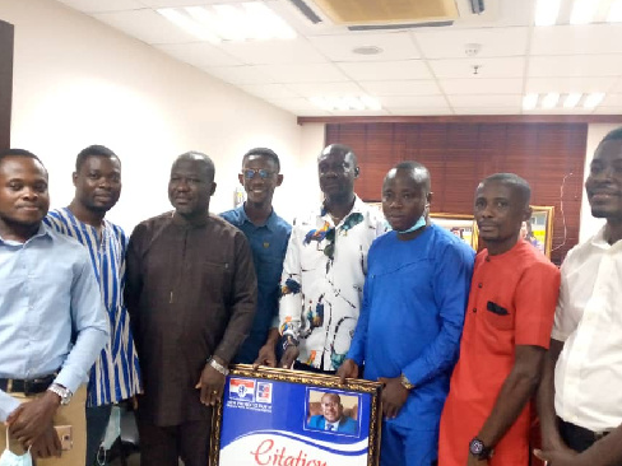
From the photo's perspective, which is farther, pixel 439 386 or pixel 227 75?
pixel 227 75

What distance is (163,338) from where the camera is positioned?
200 centimetres

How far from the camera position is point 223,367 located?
199 centimetres

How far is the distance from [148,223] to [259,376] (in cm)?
76

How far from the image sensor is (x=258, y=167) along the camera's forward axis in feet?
7.94

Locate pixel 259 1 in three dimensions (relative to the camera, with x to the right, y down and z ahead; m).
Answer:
(-0.30, -1.35, 3.17)

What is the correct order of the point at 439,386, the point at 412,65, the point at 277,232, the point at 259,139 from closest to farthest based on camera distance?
1. the point at 439,386
2. the point at 277,232
3. the point at 412,65
4. the point at 259,139

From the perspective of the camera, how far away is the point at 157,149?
14.0 feet

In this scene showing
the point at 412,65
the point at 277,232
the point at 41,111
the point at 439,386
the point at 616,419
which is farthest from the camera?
the point at 412,65

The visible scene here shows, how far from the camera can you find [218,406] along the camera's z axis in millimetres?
2004

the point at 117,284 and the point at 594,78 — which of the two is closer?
the point at 117,284

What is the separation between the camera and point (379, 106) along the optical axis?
6.22 meters

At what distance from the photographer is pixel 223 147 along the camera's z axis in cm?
529

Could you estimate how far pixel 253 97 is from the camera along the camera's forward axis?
5.88m

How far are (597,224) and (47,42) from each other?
5.89 m

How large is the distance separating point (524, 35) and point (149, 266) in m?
2.86

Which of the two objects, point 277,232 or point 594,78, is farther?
point 594,78

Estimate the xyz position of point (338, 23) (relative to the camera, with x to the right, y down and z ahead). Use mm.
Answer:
(164, -1266, 3291)

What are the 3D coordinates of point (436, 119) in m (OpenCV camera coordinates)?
(1.54, -1.40, 6.70)

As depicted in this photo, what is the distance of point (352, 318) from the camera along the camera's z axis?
6.98 ft

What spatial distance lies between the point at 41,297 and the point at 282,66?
3.44 meters

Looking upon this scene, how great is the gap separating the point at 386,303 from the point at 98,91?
2670 mm

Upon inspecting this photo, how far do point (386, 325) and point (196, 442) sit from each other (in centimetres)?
87
